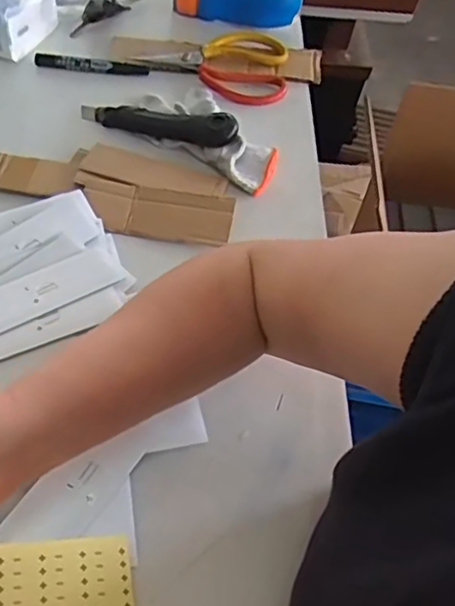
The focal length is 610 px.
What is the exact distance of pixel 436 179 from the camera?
94.1 cm

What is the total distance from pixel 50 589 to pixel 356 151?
98.6cm

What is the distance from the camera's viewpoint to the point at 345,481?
330mm

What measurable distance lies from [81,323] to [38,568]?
6.78 inches

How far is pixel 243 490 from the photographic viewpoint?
1.409 ft

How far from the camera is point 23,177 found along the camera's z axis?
22.28 inches

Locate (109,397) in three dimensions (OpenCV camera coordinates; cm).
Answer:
(-6.4, 5.1, 32.7)

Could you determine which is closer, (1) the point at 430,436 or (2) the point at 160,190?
(1) the point at 430,436

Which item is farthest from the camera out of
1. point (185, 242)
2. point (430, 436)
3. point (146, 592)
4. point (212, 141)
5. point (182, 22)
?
point (182, 22)

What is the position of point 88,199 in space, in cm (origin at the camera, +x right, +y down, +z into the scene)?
(-12.8, -9.6, 55.2)

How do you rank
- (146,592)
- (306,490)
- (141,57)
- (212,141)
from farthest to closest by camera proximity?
(141,57) > (212,141) > (306,490) > (146,592)

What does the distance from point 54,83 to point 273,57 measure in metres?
0.252

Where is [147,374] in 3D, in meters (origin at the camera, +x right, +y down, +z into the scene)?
(-0.046, 0.041, 0.346)

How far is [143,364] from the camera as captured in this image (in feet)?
1.121

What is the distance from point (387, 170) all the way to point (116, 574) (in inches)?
28.91

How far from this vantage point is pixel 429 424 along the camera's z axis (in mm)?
268

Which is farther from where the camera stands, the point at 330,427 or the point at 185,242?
the point at 185,242

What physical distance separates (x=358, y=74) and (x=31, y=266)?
0.742 metres

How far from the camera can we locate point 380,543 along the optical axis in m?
0.277

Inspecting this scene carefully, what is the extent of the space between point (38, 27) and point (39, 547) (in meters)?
0.576

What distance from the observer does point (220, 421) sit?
454 millimetres

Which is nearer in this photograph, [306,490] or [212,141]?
[306,490]

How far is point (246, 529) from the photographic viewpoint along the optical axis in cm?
41.6
